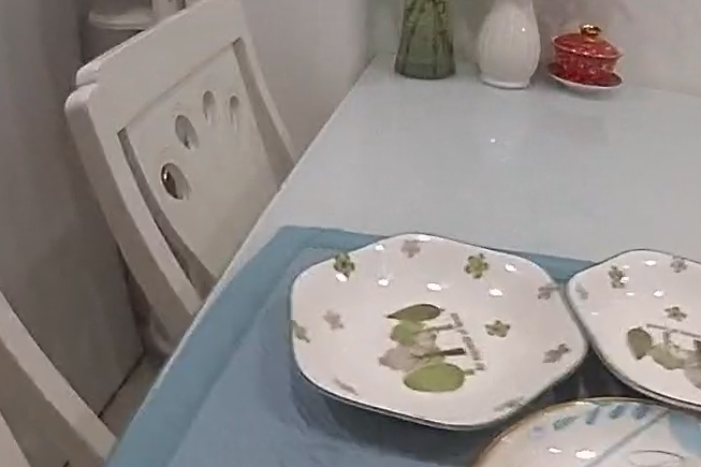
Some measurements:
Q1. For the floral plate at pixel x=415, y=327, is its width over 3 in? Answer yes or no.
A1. yes

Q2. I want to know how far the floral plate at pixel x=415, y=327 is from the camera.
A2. Its depth is about 17.4 in.

